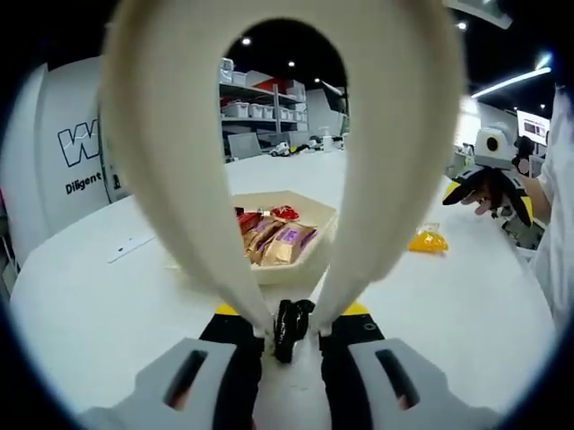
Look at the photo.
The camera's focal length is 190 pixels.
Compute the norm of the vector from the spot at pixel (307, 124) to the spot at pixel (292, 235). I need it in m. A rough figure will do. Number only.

4.42

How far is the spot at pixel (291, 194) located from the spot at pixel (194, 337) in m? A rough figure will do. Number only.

0.23

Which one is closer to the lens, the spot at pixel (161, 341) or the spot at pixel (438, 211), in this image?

spot at pixel (161, 341)

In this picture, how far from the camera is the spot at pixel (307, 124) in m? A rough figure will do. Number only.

4.06

